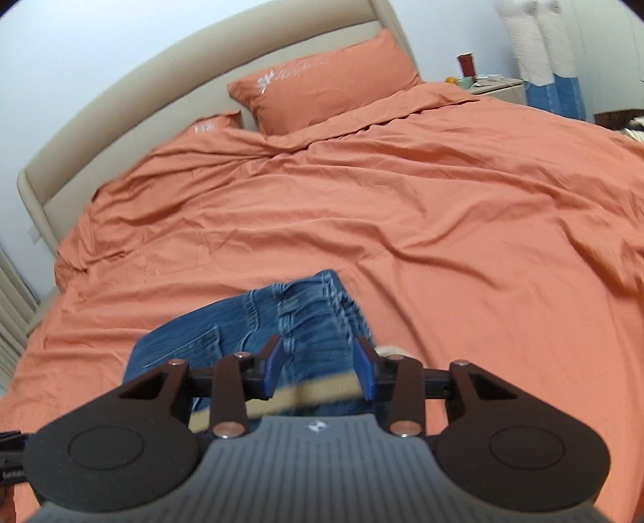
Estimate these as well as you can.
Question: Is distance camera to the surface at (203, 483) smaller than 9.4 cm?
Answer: yep

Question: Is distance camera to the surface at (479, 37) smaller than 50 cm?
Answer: nope

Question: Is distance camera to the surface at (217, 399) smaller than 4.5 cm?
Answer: nope

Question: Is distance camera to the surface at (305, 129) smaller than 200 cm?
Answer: yep

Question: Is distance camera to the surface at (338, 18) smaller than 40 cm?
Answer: nope

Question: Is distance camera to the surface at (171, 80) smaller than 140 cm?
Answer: yep

